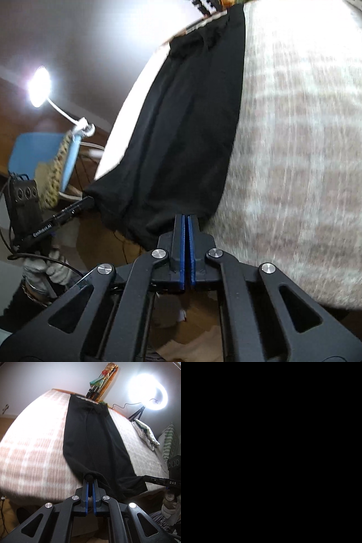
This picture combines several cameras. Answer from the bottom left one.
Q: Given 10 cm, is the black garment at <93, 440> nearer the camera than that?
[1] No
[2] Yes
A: [1] No
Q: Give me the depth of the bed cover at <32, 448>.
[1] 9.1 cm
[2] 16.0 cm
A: [2] 16.0 cm
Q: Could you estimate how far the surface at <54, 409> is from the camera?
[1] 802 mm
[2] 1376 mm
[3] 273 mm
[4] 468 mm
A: [3] 273 mm
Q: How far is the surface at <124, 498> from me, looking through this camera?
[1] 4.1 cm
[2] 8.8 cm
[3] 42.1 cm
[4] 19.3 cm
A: [4] 19.3 cm
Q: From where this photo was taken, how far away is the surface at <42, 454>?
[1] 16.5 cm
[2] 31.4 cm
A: [1] 16.5 cm
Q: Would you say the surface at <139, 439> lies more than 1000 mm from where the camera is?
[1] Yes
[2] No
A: [2] No
